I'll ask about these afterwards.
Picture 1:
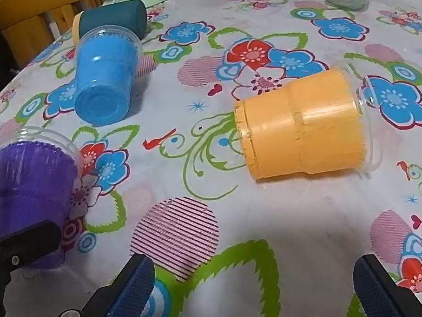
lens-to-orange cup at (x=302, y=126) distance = 15.5 cm
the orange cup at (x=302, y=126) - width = 7.1 cm
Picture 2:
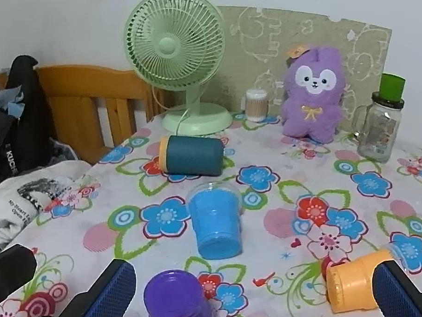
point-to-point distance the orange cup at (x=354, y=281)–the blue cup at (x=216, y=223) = 17.0 cm
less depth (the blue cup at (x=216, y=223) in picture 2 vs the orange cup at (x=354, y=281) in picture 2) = the orange cup
